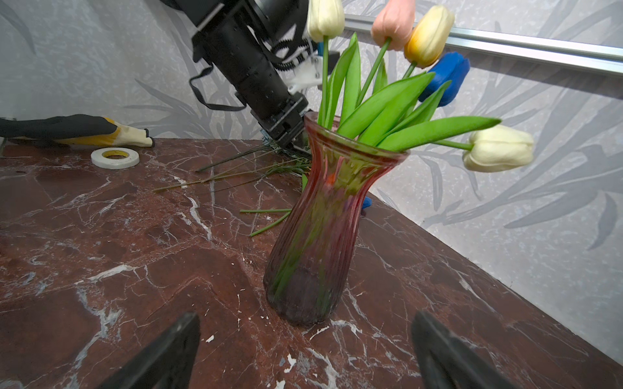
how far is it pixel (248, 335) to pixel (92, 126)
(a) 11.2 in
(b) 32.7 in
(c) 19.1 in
(c)

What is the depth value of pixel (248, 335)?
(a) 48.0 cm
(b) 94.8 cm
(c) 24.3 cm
(c)

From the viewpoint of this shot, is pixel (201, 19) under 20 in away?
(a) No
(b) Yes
(b)

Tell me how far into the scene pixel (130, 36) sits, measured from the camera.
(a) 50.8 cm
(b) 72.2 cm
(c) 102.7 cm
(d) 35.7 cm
(a)

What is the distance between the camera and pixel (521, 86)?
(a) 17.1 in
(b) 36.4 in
(a)

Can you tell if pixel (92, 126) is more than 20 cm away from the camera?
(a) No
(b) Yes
(b)

